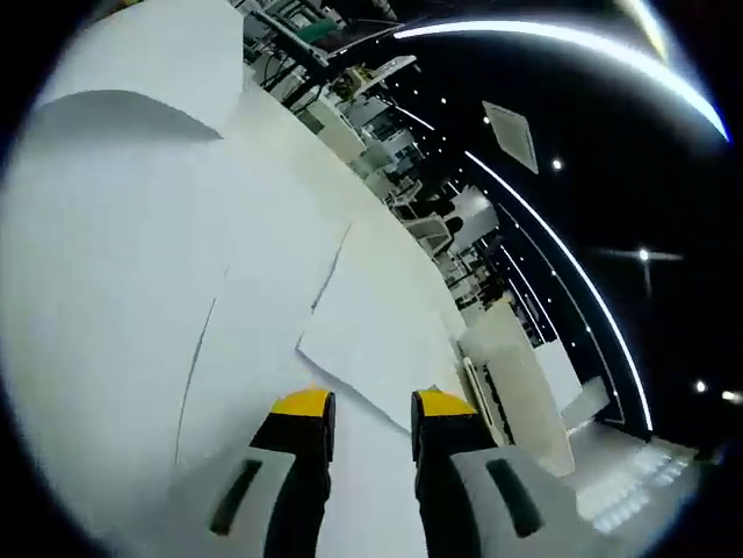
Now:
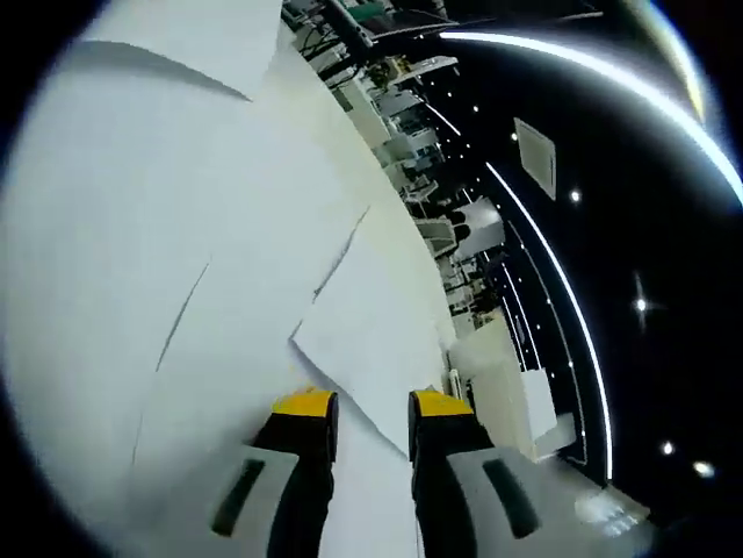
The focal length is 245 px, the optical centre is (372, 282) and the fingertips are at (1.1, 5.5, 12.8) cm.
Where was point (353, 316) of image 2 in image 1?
[353, 325]
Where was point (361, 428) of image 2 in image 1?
[375, 420]
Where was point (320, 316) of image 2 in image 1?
[322, 326]
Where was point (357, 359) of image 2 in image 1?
[362, 361]
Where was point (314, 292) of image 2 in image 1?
[310, 307]
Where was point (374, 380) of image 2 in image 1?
[382, 378]
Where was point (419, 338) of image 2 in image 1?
[425, 336]
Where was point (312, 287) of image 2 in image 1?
[309, 303]
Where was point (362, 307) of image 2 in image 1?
[362, 316]
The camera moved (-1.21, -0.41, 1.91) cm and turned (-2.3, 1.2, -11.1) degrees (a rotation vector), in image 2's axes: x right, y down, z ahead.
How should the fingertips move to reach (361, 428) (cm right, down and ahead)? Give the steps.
In image 1: (375, 420)
Lens distortion: too large to triangulate
Depth by eye ≈ 13.5 cm
Right of the camera ≈ -0.7 cm
Down from the camera ≈ 9.2 cm
From the fingertips = (right, down, depth) − fingertips = (-0.7, 9.2, 13.5) − (1.1, 5.5, 12.8) = (-1.8, 3.7, 0.7) cm
Between the fingers? no
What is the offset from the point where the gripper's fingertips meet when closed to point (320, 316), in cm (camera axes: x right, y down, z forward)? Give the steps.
In image 1: (322, 326)
Lens distortion: too large to triangulate
Depth by eye ≈ 14.2 cm
Right of the camera = (x − centre x) × depth / focal length = (320 − 372) × 14.2 / 245 = -3.0 cm
Down from the camera = (y − centre y) × depth / focal length = (316 − 282) × 14.2 / 245 = 2.0 cm
From the fingertips = (right, down, depth) − fingertips = (-3.0, 2.0, 14.2) − (1.1, 5.5, 12.8) = (-4.1, -3.5, 1.4) cm
Between the fingers? no
